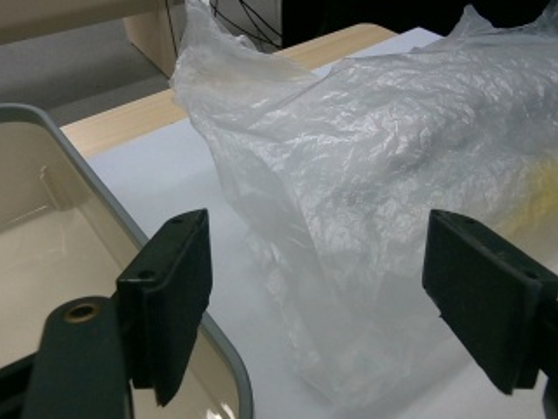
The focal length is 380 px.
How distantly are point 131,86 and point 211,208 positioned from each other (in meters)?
1.681

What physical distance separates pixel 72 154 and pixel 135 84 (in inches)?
68.49

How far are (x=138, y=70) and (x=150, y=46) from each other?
0.134m

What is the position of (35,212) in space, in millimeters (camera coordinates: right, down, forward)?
(-188, 2, 294)

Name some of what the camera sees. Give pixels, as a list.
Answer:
- film [405, 175]

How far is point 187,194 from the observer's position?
0.317 m

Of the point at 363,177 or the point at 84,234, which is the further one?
the point at 84,234

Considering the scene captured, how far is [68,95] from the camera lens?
5.606ft

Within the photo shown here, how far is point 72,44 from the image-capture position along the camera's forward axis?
2.035 m

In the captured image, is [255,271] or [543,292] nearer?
[543,292]

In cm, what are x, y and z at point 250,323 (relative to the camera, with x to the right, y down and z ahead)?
(-1.8, 7.2, 24.0)

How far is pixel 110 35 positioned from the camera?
2.122 metres

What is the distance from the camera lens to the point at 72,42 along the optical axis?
2.055 meters

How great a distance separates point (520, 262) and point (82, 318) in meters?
0.081

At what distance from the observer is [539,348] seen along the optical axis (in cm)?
6.8

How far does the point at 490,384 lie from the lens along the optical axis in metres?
0.215

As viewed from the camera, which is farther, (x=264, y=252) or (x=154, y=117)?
(x=154, y=117)

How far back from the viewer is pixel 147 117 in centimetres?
42.6
